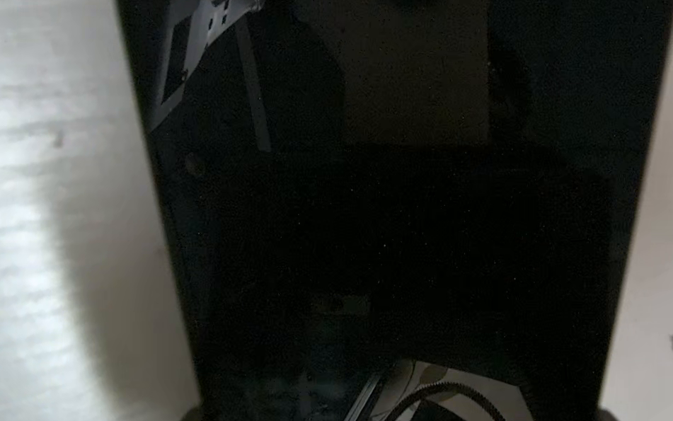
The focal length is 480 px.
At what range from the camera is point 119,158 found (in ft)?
0.253

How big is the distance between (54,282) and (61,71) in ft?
0.105

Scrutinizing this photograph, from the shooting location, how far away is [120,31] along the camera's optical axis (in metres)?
0.069

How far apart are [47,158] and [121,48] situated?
0.062 feet

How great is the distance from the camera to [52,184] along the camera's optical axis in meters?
0.077

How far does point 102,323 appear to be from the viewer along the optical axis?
8.9 cm

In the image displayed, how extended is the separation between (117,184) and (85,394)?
0.127 feet

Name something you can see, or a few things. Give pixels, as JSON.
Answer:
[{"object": "phones", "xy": [396, 96]}]

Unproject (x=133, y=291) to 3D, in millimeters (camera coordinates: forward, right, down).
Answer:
(87, -33, 12)

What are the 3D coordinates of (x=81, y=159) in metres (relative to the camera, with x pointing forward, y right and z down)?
(0.076, -0.037, -0.008)

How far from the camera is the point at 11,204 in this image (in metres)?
0.077

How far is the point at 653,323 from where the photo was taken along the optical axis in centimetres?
12.7

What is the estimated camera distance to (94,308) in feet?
0.286

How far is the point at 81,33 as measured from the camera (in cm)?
6.9
